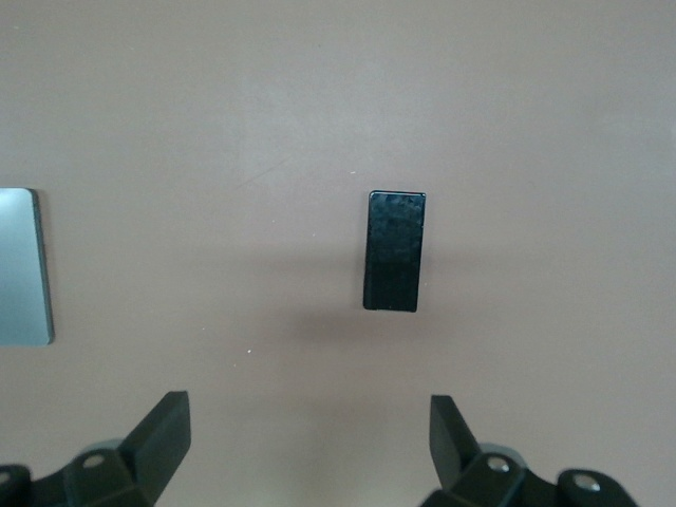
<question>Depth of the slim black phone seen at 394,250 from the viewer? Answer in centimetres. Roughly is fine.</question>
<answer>53</answer>
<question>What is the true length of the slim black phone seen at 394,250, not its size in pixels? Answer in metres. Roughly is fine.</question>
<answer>0.15</answer>
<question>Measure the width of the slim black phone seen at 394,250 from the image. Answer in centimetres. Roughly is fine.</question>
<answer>7</answer>
